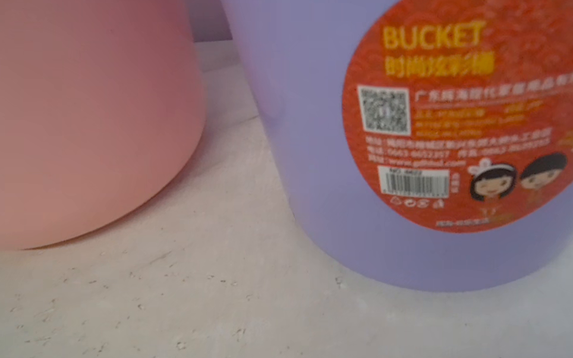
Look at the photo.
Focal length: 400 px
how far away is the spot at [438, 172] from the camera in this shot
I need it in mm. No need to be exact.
116 mm
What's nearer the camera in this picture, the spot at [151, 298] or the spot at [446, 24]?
the spot at [446, 24]
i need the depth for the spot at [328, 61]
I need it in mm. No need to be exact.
105 mm
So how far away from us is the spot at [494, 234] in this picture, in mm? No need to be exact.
132 mm
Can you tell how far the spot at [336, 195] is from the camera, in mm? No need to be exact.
143 mm
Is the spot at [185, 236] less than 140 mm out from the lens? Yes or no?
no
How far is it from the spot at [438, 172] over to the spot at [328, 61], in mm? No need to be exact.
44 mm
